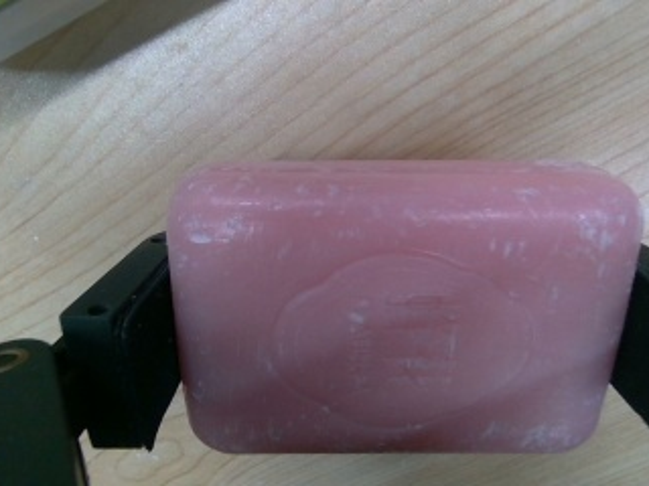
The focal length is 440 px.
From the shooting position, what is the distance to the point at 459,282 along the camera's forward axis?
6.7cm

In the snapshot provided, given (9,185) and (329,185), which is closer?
(329,185)

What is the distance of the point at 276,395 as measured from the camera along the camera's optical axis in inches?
2.99

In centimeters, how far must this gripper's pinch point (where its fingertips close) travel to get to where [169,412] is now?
7.8

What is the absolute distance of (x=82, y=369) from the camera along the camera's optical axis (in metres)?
0.07

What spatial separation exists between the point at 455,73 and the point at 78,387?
0.320 ft

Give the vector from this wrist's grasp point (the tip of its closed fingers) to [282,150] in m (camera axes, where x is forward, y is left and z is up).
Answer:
(-0.005, 0.024, 0.029)

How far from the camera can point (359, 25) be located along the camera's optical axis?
9.9 centimetres

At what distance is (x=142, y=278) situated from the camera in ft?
0.24

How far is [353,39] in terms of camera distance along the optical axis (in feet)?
0.33

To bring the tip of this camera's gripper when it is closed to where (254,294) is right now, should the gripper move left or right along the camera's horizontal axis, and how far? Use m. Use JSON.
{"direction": "left", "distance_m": 0.025}

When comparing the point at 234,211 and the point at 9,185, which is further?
the point at 9,185

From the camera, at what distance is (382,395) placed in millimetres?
75

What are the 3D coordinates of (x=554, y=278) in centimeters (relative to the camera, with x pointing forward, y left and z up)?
(6.7, -3.6, -0.6)

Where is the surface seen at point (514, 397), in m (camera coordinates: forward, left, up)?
(0.075, -0.033, -0.027)

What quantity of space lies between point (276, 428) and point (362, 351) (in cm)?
2.2

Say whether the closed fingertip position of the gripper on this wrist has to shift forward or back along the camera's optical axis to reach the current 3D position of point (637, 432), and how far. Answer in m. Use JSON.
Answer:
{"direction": "forward", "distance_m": 0.019}

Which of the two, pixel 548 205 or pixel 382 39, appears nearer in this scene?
pixel 548 205

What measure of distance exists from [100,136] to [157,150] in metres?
0.01

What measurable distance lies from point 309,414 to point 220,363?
0.059 ft

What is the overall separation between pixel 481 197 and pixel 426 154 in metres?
0.04

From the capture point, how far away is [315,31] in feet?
0.33

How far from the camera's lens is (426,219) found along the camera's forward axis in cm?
6.4

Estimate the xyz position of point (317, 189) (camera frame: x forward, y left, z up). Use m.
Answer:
(0.065, 0.001, 0.008)

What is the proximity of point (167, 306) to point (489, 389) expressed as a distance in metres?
0.06
